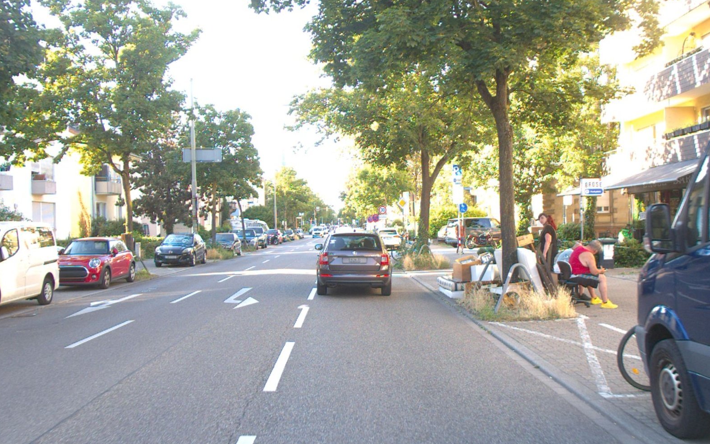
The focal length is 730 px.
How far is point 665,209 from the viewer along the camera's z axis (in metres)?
5.04

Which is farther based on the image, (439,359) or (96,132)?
(96,132)

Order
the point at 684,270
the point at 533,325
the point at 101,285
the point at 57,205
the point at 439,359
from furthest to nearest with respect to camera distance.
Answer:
1. the point at 57,205
2. the point at 101,285
3. the point at 533,325
4. the point at 439,359
5. the point at 684,270

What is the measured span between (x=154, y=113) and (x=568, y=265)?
53.8 ft

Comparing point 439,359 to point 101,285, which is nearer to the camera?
point 439,359

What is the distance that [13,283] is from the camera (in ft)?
49.2

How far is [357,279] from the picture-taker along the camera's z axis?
15669 millimetres

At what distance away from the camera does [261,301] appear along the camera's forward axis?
50.2 feet

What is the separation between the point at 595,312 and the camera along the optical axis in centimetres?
1248

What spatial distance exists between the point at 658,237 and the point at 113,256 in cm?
1919

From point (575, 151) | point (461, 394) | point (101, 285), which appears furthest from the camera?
point (575, 151)

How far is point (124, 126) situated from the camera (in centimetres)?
2331

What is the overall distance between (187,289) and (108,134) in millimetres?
7796

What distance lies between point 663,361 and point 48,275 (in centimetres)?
1473

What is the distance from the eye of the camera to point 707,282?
4.84m

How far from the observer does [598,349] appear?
9.04 meters

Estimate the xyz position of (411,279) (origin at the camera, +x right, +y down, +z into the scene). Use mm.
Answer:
(1712, 1661, 22210)

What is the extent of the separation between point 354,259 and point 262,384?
858 cm

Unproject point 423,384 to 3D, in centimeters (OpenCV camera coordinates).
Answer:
(69, 155, 726)

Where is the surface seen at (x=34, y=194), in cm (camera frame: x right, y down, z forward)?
(-1891, -155, 4306)

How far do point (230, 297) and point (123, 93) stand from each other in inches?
466

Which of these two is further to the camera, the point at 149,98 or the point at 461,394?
the point at 149,98

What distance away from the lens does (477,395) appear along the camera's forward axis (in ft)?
22.2
